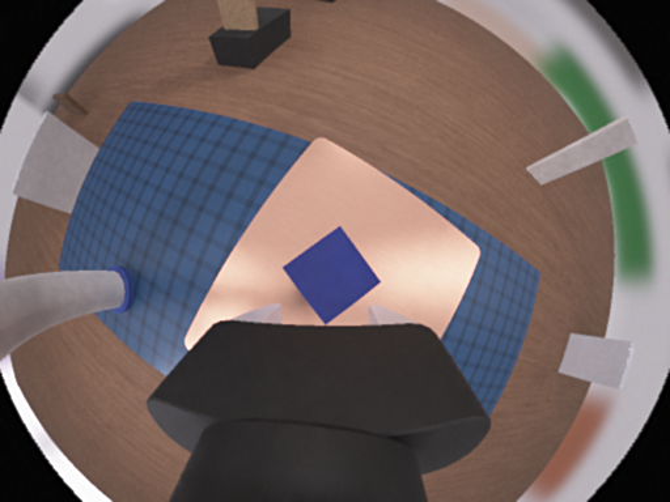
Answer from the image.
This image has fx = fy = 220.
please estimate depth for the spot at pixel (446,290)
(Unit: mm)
350mm, roughly.
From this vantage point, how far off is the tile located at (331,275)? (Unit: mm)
That's 326mm.
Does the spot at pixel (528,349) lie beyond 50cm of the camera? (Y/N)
Y
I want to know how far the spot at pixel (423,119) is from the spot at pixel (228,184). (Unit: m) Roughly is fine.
Around 1.27m.
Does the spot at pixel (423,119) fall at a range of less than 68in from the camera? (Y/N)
Y
